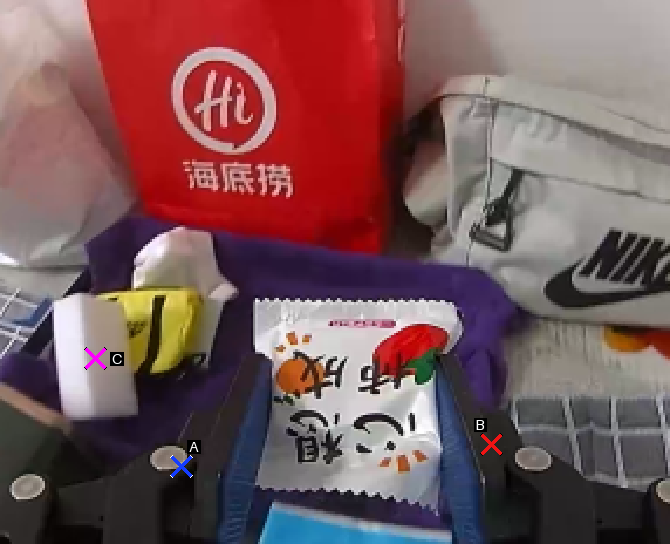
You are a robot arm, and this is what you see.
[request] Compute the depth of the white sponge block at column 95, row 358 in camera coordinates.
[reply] 10.8 inches
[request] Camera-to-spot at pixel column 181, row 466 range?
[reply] 2.9 inches
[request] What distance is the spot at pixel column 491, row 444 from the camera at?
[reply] 3.1 inches
